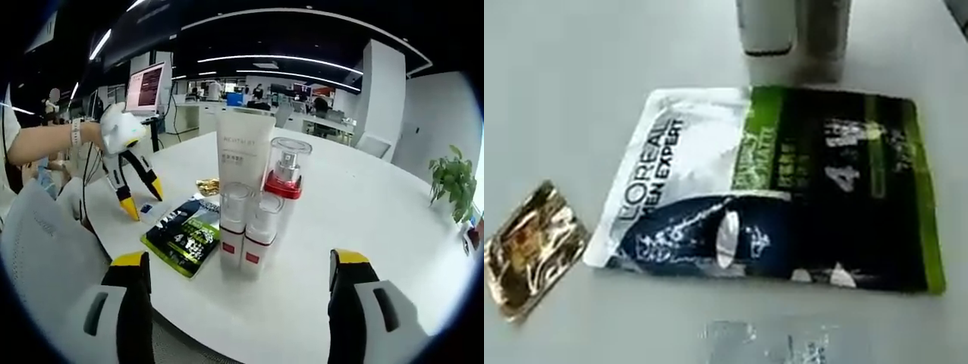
The distance from the gold sachet at (531, 249) to the point at (749, 28) is 16cm.
Comparing the point at (538, 227) with the point at (908, 288), the object at greater depth is the point at (538, 227).
The z-distance from the camera to the gold sachet at (531, 249) is 17cm.
Measured point to point, the point at (908, 288) and the point at (727, 90) are 15cm apart.
